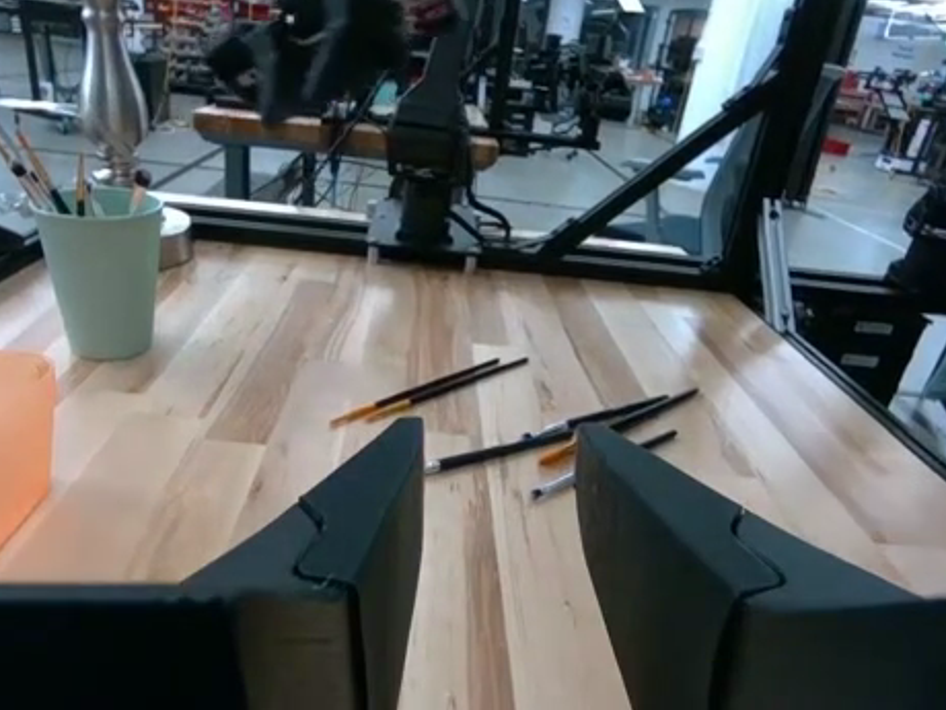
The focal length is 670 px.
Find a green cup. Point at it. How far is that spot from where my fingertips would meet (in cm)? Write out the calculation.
Where the fingertips would meet: at (508, 467), depth: about 11.0 cm
Green cup: at (101, 247), depth: about 43.4 cm
Forward = object depth - fingertip depth = 43.4 - 11.0 = 32.4 cm
Right of the fingertips: about -23.6 cm
Down from the fingertips: about -8.6 cm
Straight-line distance = sqrt(forward^2 + right^2 + down^2) = sqrt(32.4^2 + (-23.6)^2 + (-8.6)^2) = 41.0 cm
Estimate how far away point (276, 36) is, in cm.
43.5
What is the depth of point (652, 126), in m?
4.35
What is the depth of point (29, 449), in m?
0.32
